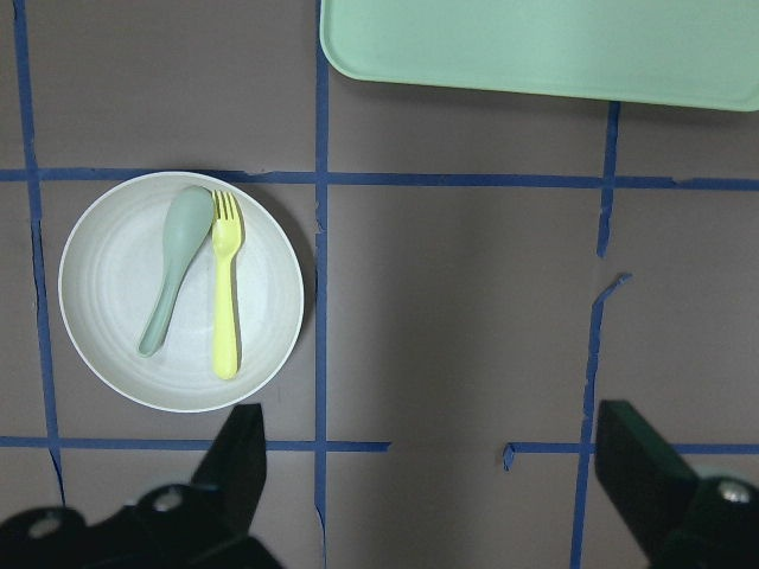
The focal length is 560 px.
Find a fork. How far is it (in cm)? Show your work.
Pixel: (228, 224)
Endpoints: (227, 192), (227, 378)
Size in pixels = 378 − 192 = 186 px
Actual size ≈ 15.8 cm
Distance from the camera = focal length × actual size ÷ size in pixels = 560 × 15.8 ÷ 186 = 47.6 cm
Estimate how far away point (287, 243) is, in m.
0.44
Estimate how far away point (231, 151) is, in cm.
45.7
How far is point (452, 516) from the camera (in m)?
0.51
